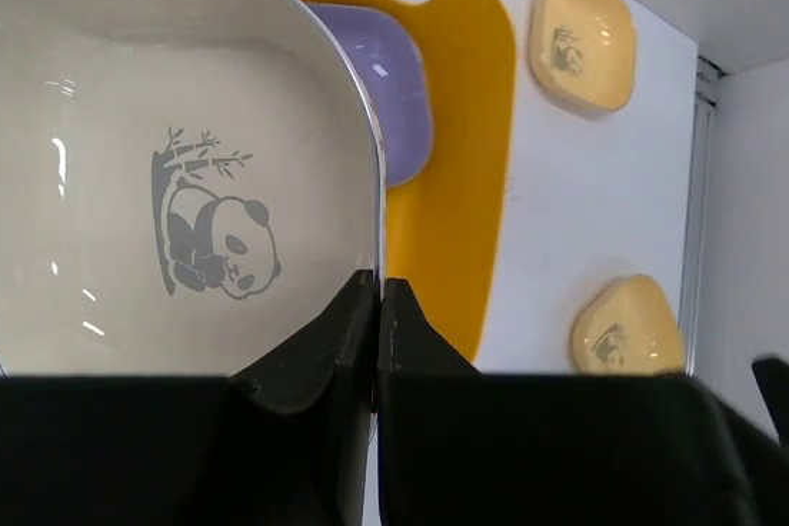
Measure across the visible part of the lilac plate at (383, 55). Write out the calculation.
Actual size: about 13.6 cm
Edges: (354, 6), (424, 164)
Apparent size = sqrt((424 - 354)^2 + (164 - 6)^2) = 173 px
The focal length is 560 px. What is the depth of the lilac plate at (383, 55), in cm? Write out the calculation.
Distance = focal length * actual size / apparent size = 560 * 13.6 / 173 = 44.0 cm
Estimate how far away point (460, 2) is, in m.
0.435
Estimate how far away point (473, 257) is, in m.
0.415
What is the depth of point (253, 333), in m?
0.184
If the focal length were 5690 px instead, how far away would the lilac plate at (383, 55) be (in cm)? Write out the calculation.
Distance = focal length * actual size / apparent size = 5690 * 13.6 / 173 = 447.3 cm
